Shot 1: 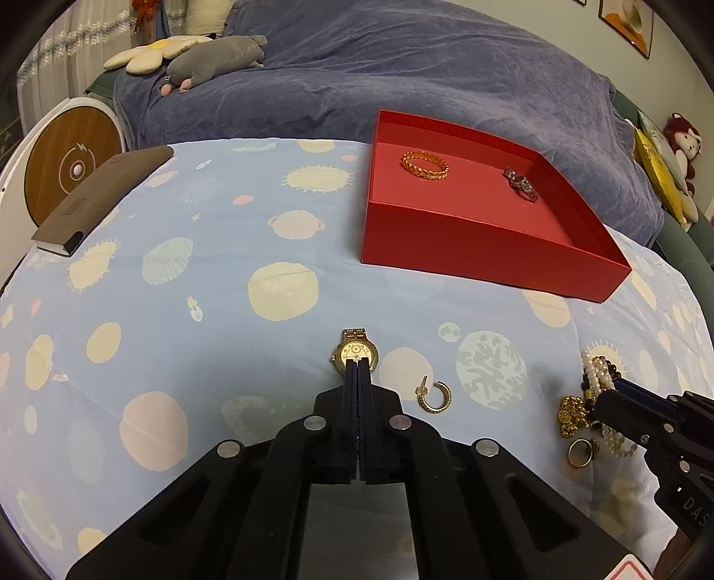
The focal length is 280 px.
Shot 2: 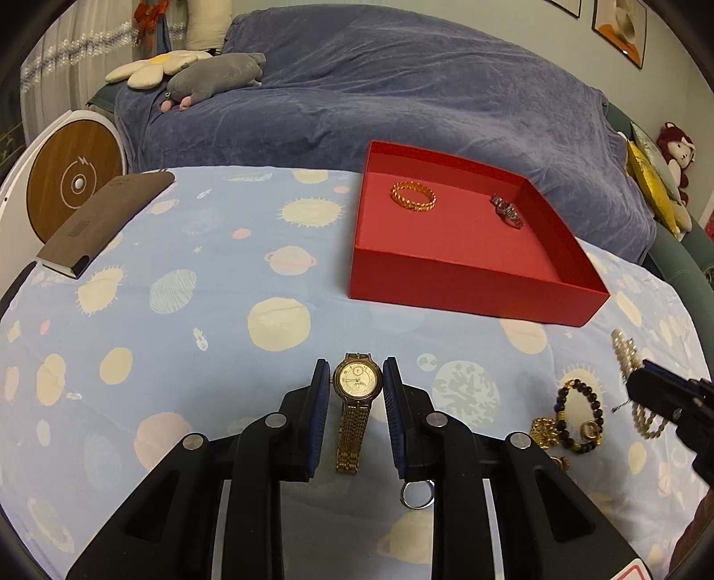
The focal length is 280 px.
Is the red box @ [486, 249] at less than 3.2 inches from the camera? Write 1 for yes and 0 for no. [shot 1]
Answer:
0
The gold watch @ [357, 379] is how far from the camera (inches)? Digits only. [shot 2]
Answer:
5
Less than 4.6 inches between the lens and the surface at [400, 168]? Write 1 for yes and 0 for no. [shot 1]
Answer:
0
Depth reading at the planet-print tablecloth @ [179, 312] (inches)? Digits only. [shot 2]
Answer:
7
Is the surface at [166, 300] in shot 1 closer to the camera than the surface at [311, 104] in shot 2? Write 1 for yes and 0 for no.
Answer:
1
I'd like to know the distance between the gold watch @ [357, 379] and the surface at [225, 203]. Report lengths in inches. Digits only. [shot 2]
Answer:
10
